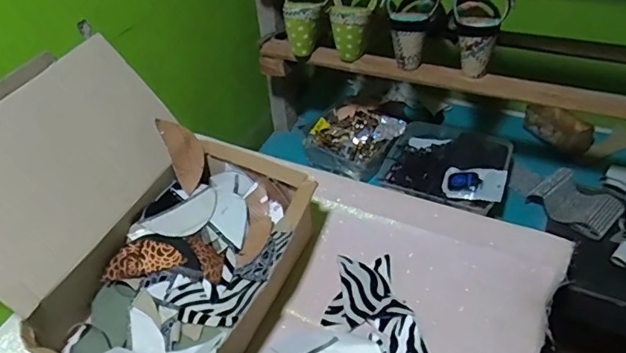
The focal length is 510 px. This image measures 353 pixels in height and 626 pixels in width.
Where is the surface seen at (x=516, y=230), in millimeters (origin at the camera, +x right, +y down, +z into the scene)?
(269, 72, 689)

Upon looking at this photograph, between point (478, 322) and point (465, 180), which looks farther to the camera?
point (465, 180)

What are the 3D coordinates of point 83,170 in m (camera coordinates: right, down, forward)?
(-0.285, -0.007, 0.615)

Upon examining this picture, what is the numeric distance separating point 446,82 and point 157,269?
49.9cm

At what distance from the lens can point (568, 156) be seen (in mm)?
982

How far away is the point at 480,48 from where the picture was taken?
0.726 m

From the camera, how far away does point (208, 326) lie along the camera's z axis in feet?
1.888

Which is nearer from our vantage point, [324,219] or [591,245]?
[324,219]

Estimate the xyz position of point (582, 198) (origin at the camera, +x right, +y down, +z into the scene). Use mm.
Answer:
(456, 37, 884)

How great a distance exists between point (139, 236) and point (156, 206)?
0.166ft

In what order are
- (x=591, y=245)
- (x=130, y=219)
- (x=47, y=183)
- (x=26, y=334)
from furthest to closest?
(x=591, y=245)
(x=130, y=219)
(x=47, y=183)
(x=26, y=334)

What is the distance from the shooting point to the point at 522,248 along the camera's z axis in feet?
2.215

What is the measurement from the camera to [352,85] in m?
1.187

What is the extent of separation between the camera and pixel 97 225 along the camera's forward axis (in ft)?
2.007

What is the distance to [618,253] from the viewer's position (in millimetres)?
794

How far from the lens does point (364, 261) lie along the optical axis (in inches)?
26.71

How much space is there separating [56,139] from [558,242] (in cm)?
64.7

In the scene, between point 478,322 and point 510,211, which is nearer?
point 478,322

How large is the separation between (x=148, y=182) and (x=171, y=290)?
148 millimetres

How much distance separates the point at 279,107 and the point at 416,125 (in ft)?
0.917

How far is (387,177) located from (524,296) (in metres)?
0.315

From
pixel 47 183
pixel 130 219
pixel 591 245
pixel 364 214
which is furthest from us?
pixel 591 245

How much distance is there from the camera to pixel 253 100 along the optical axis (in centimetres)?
106.5
